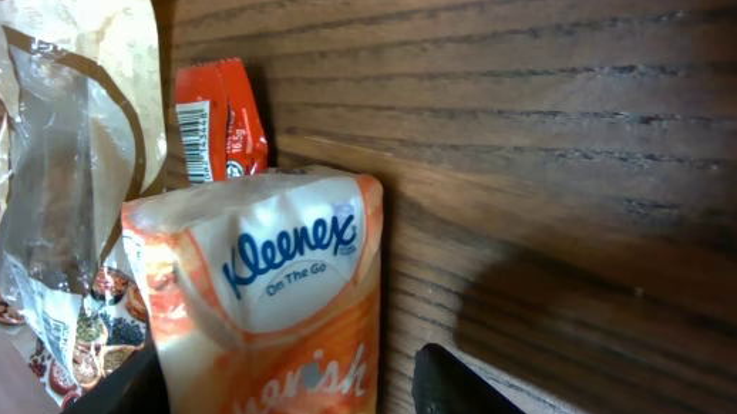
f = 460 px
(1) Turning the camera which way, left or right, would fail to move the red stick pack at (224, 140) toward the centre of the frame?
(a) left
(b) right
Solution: b
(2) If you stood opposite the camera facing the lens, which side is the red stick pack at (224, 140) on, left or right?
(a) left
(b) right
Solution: b
